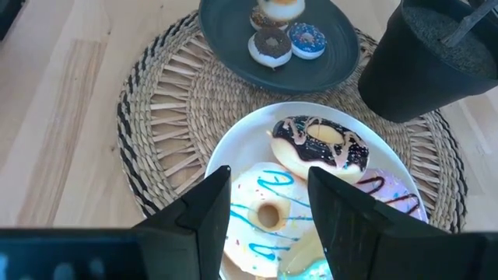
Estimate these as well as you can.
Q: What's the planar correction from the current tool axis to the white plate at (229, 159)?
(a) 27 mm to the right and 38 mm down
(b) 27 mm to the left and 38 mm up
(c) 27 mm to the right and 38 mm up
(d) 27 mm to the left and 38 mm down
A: d
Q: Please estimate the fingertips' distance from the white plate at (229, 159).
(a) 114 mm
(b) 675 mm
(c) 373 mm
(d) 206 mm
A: a
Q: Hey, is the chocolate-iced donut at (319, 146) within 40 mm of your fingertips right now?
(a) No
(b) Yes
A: a
